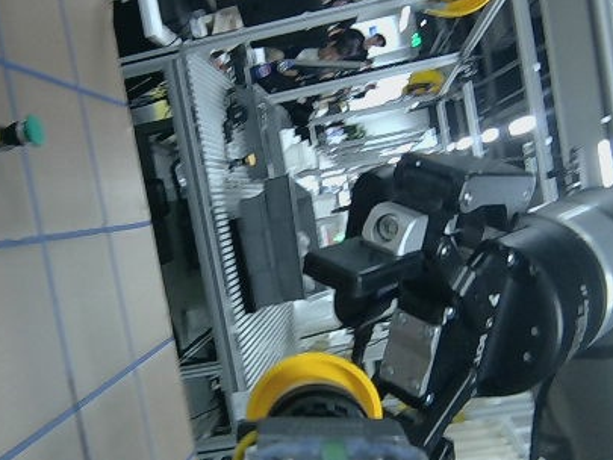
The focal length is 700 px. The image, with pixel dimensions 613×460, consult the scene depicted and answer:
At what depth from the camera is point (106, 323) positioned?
0.99 meters

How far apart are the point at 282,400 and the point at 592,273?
17.9cm

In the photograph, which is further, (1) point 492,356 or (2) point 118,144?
(2) point 118,144

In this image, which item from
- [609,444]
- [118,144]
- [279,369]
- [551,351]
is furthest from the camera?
[118,144]

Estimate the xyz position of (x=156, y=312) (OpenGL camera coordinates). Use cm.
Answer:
(-25.5, -14.0, -118.0)

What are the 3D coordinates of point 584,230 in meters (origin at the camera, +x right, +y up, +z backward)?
(0.126, -0.001, -0.325)

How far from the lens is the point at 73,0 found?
1.08m

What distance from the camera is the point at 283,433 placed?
156mm

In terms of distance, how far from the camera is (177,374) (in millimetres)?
1221

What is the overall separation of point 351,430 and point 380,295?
7.53 inches

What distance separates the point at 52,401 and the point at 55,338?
0.259 ft

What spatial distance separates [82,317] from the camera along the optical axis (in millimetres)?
920

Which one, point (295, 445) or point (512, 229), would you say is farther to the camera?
point (512, 229)

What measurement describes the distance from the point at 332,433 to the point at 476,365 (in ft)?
0.55

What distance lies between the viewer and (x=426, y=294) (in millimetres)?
322

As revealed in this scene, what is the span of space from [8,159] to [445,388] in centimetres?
67.5

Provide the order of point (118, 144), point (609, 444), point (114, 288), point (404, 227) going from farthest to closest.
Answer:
point (118, 144) → point (114, 288) → point (609, 444) → point (404, 227)

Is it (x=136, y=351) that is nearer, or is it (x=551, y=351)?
(x=551, y=351)

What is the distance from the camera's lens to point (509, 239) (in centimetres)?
30.5

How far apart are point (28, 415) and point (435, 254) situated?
0.60 metres

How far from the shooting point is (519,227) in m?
0.32

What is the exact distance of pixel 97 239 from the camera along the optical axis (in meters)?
1.01

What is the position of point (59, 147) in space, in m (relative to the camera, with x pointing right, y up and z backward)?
(-0.335, 0.112, -0.947)
